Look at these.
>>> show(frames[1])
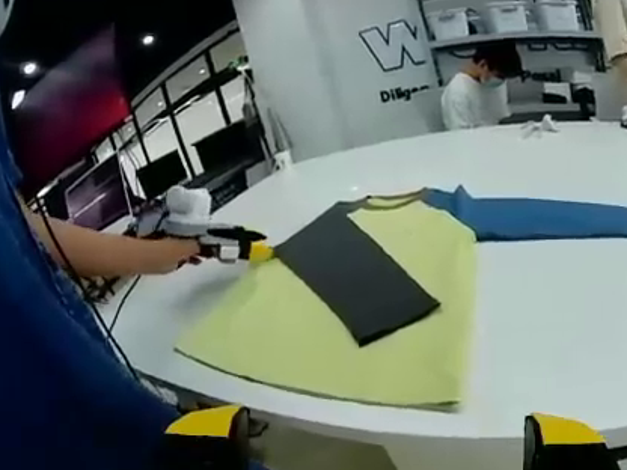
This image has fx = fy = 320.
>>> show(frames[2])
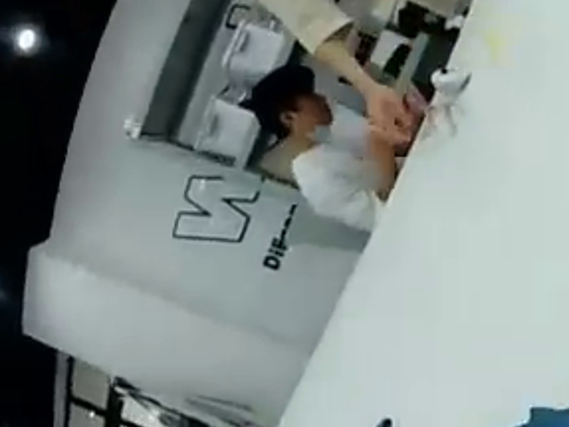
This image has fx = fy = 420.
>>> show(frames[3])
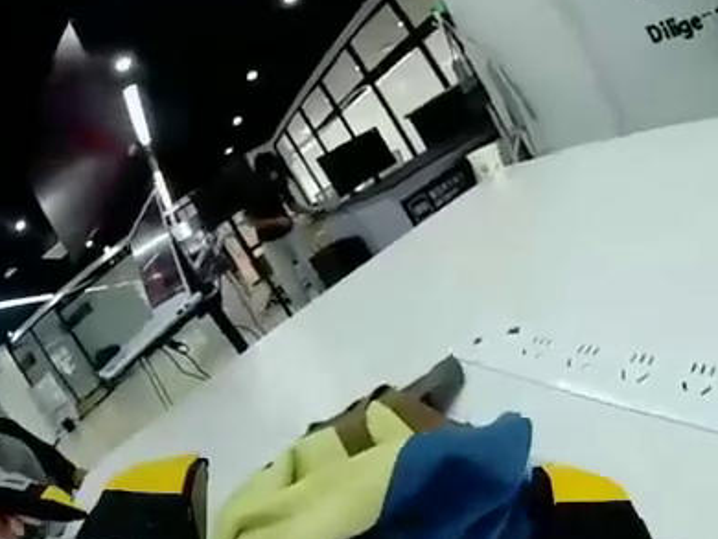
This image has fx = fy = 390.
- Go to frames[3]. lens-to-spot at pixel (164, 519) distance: 6.9 centimeters.
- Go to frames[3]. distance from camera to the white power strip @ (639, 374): 18.1 centimeters.
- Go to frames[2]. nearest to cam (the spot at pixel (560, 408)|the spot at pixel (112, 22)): The spot at pixel (560, 408).
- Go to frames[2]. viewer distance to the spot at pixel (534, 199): 34.6 centimeters.
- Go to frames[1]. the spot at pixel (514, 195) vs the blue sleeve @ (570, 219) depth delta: 12.8 centimeters.
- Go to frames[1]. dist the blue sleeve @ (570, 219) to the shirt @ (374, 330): 31.4 centimeters.
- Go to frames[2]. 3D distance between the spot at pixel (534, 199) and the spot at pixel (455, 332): 15.7 centimeters.
